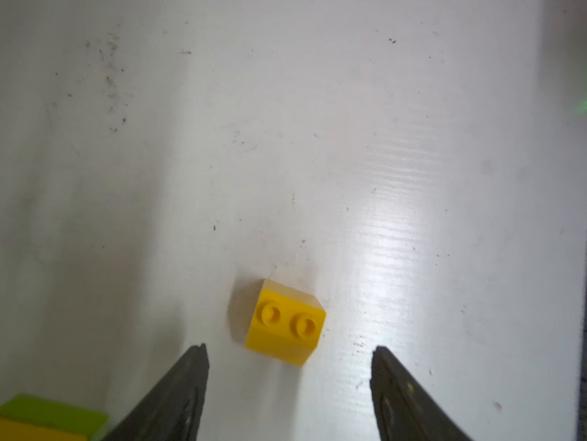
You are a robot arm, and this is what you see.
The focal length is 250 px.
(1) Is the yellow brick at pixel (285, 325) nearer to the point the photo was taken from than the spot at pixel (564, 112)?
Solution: yes
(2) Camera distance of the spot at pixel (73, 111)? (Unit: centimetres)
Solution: Close to 13.5cm.
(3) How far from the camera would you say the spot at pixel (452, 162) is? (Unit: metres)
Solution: The camera is 0.150m from the spot at pixel (452, 162).
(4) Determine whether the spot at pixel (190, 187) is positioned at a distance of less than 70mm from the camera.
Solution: no
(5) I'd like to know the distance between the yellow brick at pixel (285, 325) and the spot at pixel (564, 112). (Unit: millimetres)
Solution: Approximately 212mm.
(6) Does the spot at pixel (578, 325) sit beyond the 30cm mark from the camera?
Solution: no
